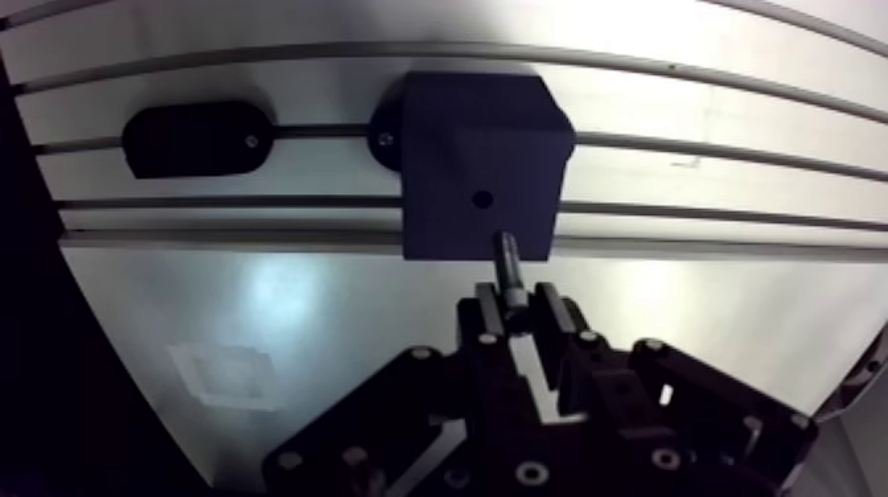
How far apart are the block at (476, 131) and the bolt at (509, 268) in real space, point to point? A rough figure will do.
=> 6 centimetres
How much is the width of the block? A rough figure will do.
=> 7 centimetres
